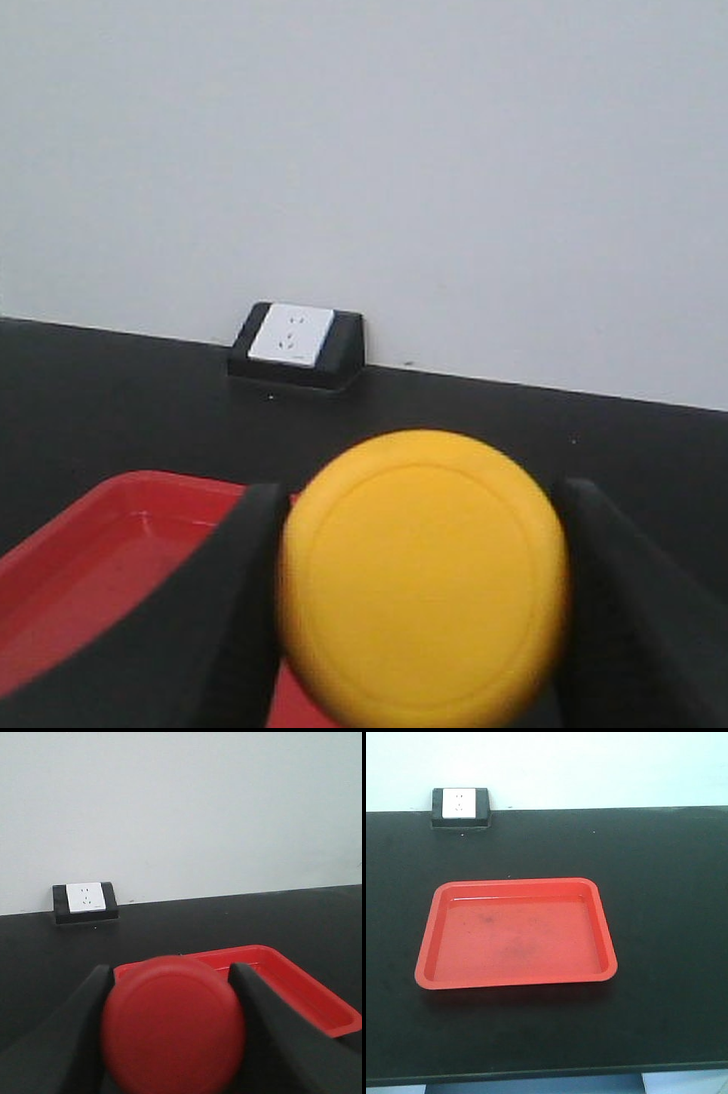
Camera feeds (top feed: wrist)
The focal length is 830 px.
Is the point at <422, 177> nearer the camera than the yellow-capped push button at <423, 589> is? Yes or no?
No.
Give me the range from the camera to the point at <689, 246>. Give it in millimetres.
858 millimetres.
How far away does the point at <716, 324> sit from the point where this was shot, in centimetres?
87.7 centimetres.
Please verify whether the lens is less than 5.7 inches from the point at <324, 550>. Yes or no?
Yes.
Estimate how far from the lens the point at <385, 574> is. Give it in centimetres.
9.1 centimetres.
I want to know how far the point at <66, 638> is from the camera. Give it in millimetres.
594 millimetres.
